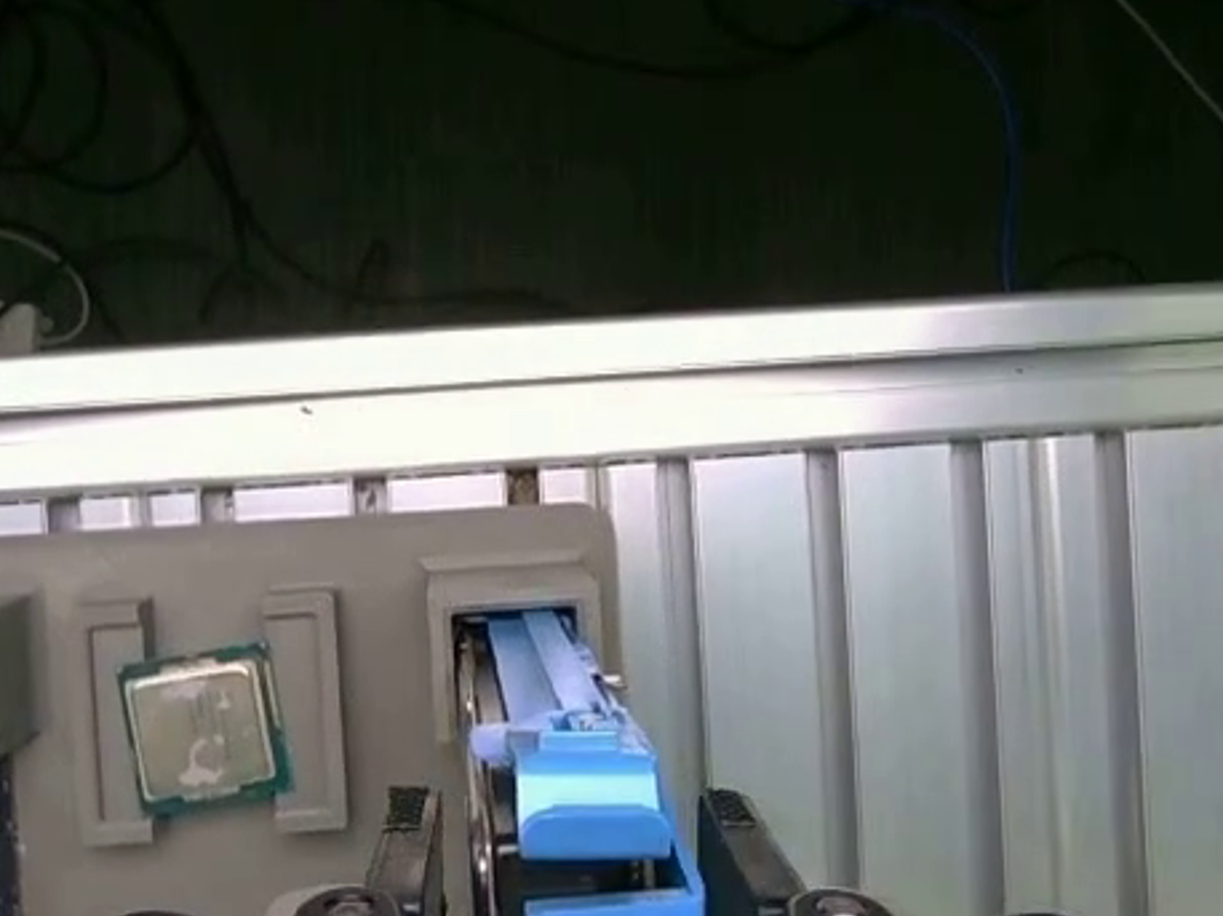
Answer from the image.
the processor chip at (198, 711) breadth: 3.5 centimetres
